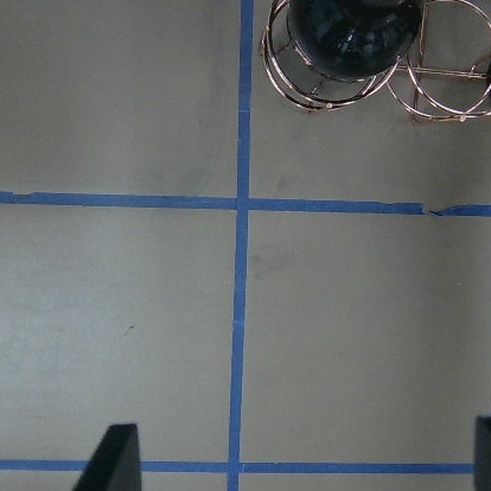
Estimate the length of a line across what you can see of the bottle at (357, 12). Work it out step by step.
True size: about 6.9 cm
Endpoints: (288, 12), (421, 12)
Size in the image = 421 - 288 = 133 px
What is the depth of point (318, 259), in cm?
47.3
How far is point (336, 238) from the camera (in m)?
0.47
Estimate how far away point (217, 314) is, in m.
0.48
